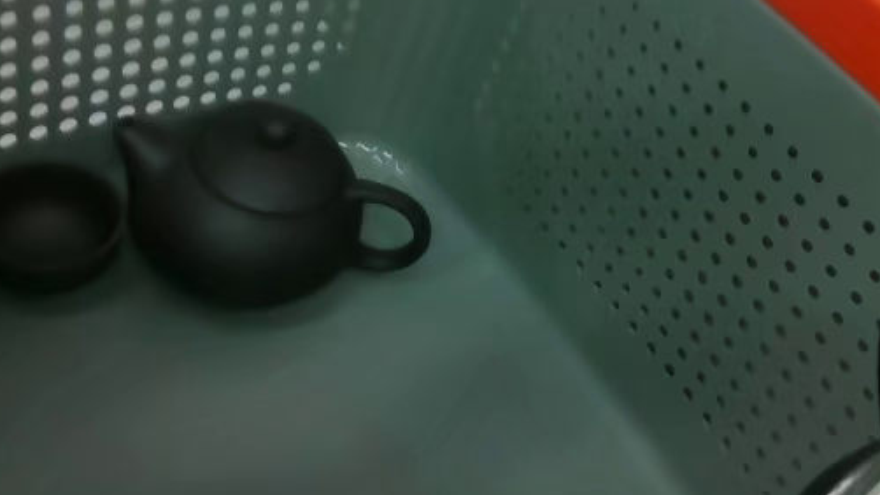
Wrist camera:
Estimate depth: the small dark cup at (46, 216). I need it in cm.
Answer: around 35.6 centimetres
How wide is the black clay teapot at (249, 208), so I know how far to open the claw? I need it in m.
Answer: around 0.088 metres
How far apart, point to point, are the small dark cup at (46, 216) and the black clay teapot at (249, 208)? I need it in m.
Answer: around 0.070 metres
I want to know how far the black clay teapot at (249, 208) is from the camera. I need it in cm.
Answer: around 34.6 centimetres
